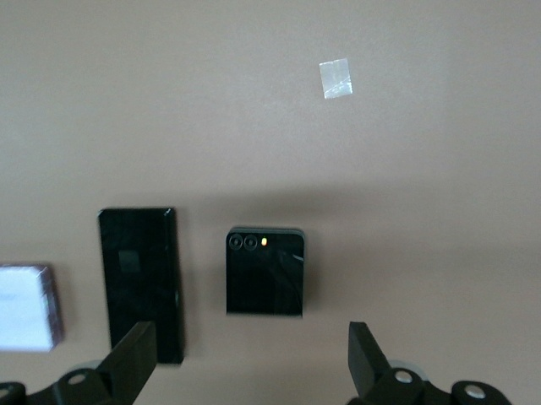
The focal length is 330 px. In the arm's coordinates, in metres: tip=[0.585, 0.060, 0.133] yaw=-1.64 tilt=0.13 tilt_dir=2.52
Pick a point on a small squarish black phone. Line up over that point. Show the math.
Small squarish black phone: at (265, 271)
Going straight down, the gripper lands at: (270, 248)
Offset right in the picture ≈ -0.006 m
Offset up in the picture ≈ -0.021 m
Picture right, in the arm's axes = (cos(yaw), sin(yaw)) = (cos(-1.64), sin(-1.64)) = (-0.069, -0.998)
Picture up, in the arm's axes = (-sin(yaw), cos(yaw)) = (0.998, -0.069)
Move = offset right * picture right + offset up * picture up = -0.006 * (-0.069, -0.998) + (-0.021) * (0.998, -0.069) = (-0.021, 0.007) m
Goal = tip + move = (0.585, 0.060) + (-0.021, 0.007) = (0.564, 0.067) m
Length of the move = sqrt((-0.021)^2 + 0.007^2) = 0.022 m
Lined up already (within 0.02 m)? 0.022 >= 0.02, so no
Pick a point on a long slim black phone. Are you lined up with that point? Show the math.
Long slim black phone: at (140, 282)
Going straight down, the gripper lands at: (270, 248)
Offset right in the picture ≈ -0.127 m
Offset up in the picture ≈ -0.037 m
Picture right, in the arm's axes = (cos(yaw), sin(yaw)) = (cos(-1.64), sin(-1.64)) = (-0.069, -0.998)
Picture up, in the arm's axes = (-sin(yaw), cos(yaw)) = (0.998, -0.069)
Move = offset right * picture right + offset up * picture up = -0.127 * (-0.069, -0.998) + (-0.037) * (0.998, -0.069) = (-0.028, 0.129) m
Goal = tip + move = (0.585, 0.060) + (-0.028, 0.129) = (0.557, 0.189) m
Length of the move = sqrt((-0.028)^2 + 0.129^2) = 0.132 m
Lined up (within 0.02 m)? 0.132 >= 0.02, so no
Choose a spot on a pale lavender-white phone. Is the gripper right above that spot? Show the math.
Pale lavender-white phone: at (27, 307)
Going straight down, the gripper lands at: (270, 248)
Offset right in the picture ≈ -0.241 m
Offset up in the picture ≈ -0.062 m
Picture right, in the arm's axes = (cos(yaw), sin(yaw)) = (cos(-1.64), sin(-1.64)) = (-0.069, -0.998)
Picture up, in the arm's axes = (-sin(yaw), cos(yaw)) = (0.998, -0.069)
Move = offset right * picture right + offset up * picture up = -0.241 * (-0.069, -0.998) + (-0.062) * (0.998, -0.069) = (-0.045, 0.245) m
Goal = tip + move = (0.585, 0.060) + (-0.045, 0.245) = (0.540, 0.305) m
Length of the move = sqrt((-0.045)^2 + 0.245^2) = 0.249 m
Lined up (within 0.02 m)? 0.249 >= 0.02, so no
